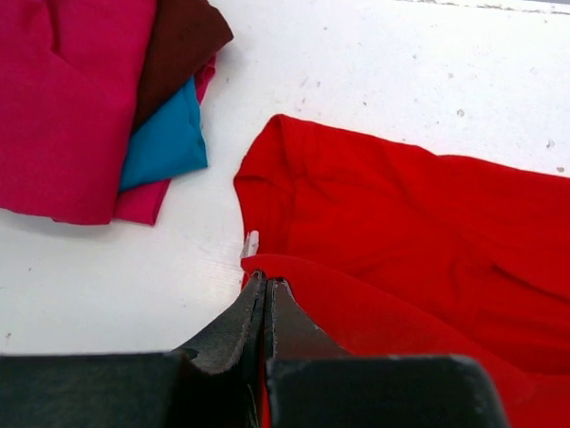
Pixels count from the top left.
Q1. Tell me the distance from the camera to the pink-red shirt at (x=57, y=89).
A) 51.2 cm
B) 31.4 cm
C) 83.5 cm
A1. B

Q2. What's the camera depth reading for the maroon shirt at (x=175, y=42)?
A) 24.3 cm
B) 16.7 cm
C) 35.5 cm
D) 11.4 cm
A2. C

Q3. Tell me which of the point at (x=249, y=110) and the point at (x=321, y=318) sits nearer to the lens.
A) the point at (x=249, y=110)
B) the point at (x=321, y=318)
A3. B

Q4. Along the viewing direction, how far away is the small white label at (x=250, y=244)?
A) 9.6 cm
B) 5.3 cm
C) 31.4 cm
D) 17.4 cm
A4. C

Q5. Estimate the camera's range to the teal shirt at (x=166, y=141).
A) 35.6 cm
B) 19.1 cm
A5. A

